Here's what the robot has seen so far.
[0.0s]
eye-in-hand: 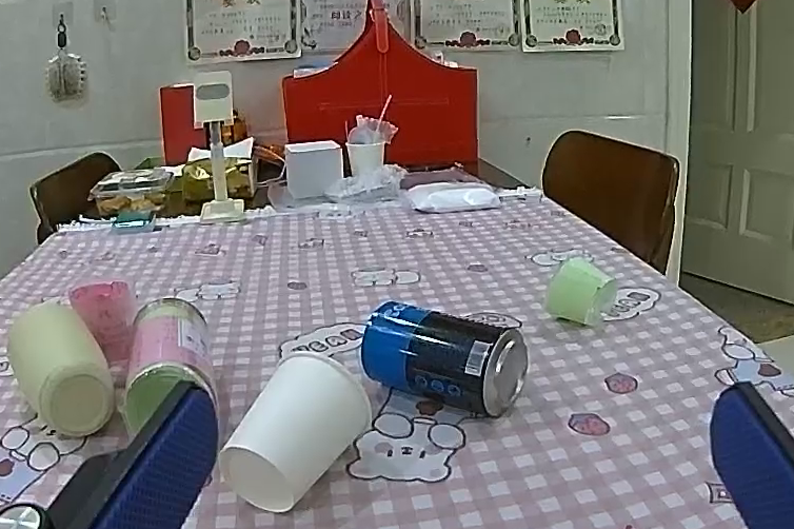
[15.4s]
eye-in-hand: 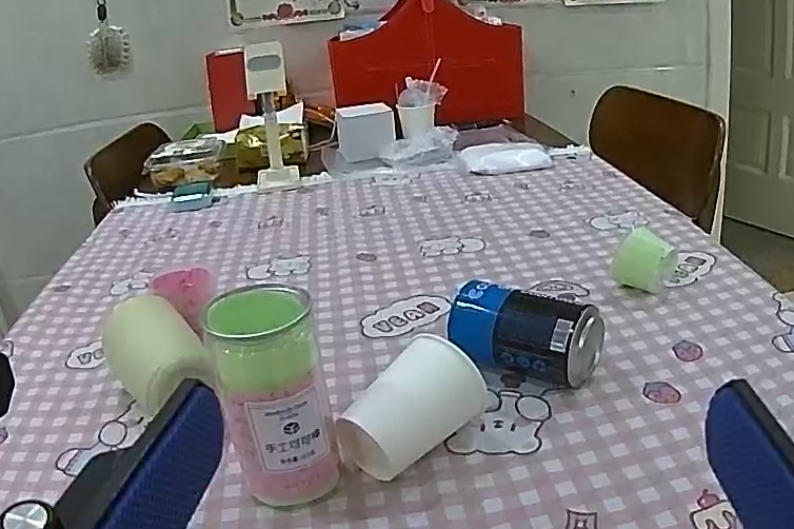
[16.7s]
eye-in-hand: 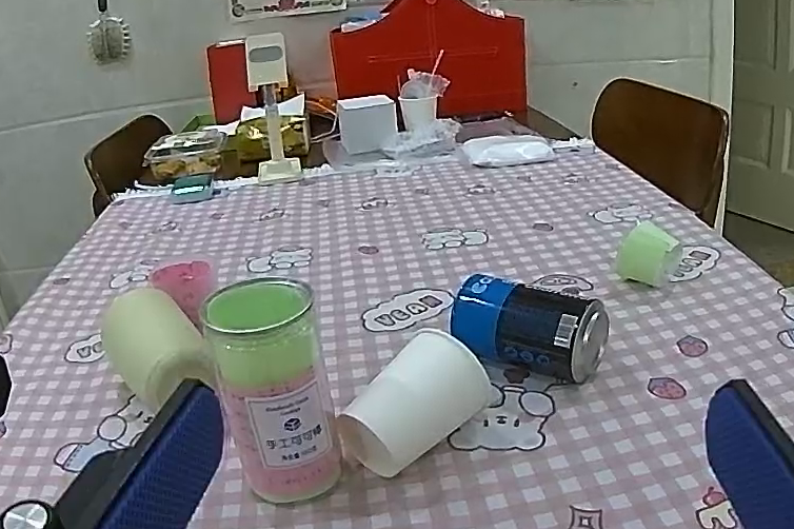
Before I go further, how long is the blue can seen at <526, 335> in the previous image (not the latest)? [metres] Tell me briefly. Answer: Roughly 0.123 m at its longest.
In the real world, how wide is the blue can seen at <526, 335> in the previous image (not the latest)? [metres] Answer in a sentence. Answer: I'd say 0.071 m.
